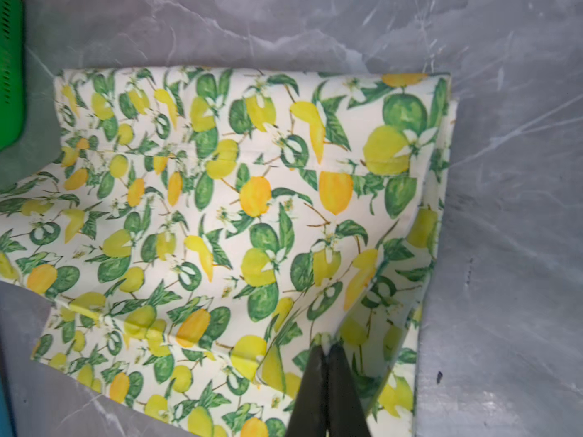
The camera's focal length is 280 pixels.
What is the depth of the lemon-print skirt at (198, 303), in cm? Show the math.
True span ≈ 23.9 cm
Edges: (195, 433), (206, 67)
Apparent span = √((206 − 195)² + (433 − 67)²) = 366 px
Depth = focal length × true span ÷ apparent span = 280 × 23.9 ÷ 366 = 18.3 cm
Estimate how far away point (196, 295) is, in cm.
20.2
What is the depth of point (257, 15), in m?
0.21
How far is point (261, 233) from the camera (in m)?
0.18
